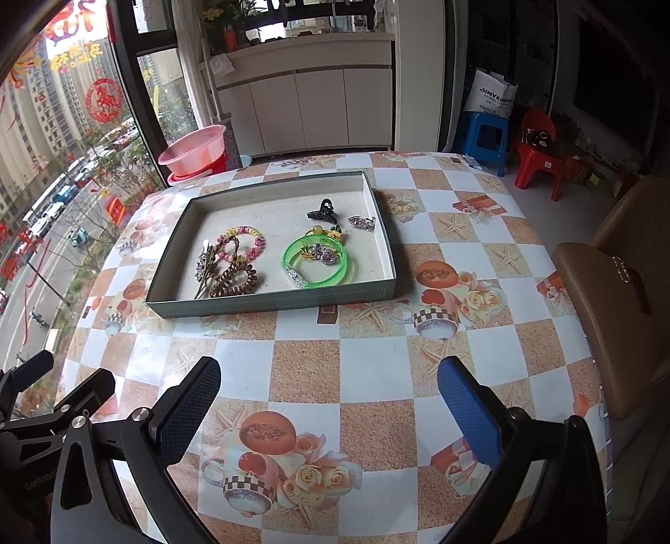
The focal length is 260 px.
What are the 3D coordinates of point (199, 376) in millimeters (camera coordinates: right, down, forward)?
(-51, 36, 88)

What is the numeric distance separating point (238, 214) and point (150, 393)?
0.292m

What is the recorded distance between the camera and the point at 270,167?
1.499ft

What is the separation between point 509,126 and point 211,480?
2.158 m

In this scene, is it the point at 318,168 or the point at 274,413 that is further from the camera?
the point at 318,168

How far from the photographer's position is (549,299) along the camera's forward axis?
0.242 metres

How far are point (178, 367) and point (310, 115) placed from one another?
1626mm

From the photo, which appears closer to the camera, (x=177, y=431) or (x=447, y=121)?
(x=177, y=431)

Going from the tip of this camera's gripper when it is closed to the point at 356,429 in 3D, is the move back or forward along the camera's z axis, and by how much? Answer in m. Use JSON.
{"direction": "forward", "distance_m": 0.068}

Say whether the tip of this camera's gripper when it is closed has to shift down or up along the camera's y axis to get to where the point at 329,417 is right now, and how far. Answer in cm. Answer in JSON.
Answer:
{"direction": "down", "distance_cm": 7.9}

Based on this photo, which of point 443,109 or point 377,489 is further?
point 443,109

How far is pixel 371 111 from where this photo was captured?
1.325 m

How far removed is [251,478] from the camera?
0.173 m

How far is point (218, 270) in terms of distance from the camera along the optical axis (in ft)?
1.026

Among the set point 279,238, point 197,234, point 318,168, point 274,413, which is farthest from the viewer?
point 318,168

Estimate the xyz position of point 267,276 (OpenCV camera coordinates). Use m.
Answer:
(-0.072, -0.011, 0.300)

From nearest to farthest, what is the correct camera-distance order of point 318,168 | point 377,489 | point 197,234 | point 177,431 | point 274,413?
point 177,431
point 377,489
point 274,413
point 197,234
point 318,168

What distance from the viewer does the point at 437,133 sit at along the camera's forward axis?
127.8 centimetres

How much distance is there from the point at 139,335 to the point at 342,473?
29.2 cm

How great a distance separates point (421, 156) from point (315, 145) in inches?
52.71

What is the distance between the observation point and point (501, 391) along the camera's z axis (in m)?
0.194

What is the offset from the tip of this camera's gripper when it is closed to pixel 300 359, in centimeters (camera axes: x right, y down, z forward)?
(-2.8, 3.5, 11.1)

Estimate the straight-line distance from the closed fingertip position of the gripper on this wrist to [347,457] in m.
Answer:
0.122

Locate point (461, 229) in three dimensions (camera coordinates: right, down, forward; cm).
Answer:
(18.9, -8.0, 32.5)

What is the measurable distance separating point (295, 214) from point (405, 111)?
52.52 inches

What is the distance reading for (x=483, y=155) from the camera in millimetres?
1343

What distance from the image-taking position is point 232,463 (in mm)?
181
